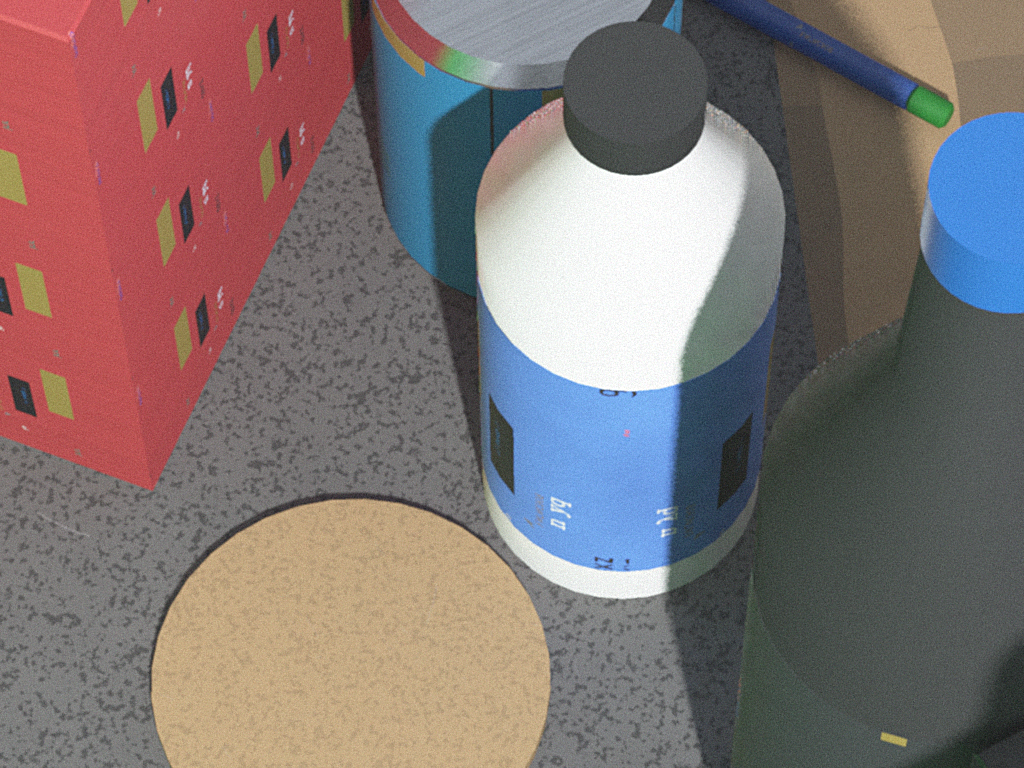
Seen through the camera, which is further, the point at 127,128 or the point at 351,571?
the point at 351,571

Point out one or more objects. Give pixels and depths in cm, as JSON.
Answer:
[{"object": "bottle", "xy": [626, 320], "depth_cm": 87.7}]

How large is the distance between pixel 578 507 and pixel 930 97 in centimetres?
16.8

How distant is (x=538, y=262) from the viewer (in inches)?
34.57

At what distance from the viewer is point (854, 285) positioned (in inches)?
40.61

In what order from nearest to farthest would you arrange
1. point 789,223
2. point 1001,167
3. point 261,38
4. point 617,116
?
point 1001,167 < point 617,116 < point 261,38 < point 789,223

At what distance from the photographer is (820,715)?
0.821 metres

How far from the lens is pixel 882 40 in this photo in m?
1.066

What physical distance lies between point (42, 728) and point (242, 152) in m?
0.146

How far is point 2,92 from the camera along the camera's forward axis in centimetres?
85.6

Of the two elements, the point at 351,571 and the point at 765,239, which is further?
the point at 351,571

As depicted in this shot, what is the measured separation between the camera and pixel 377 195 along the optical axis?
3.428 feet

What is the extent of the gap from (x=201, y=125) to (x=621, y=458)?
123mm

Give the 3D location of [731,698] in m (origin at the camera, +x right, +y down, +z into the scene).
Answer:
(0.052, 0.075, 0.979)

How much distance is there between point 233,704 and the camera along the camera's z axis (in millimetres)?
974

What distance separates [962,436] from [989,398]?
1.5 centimetres

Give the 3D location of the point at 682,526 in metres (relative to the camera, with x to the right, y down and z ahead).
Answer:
(0.040, 0.034, 0.963)

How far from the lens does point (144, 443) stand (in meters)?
0.983
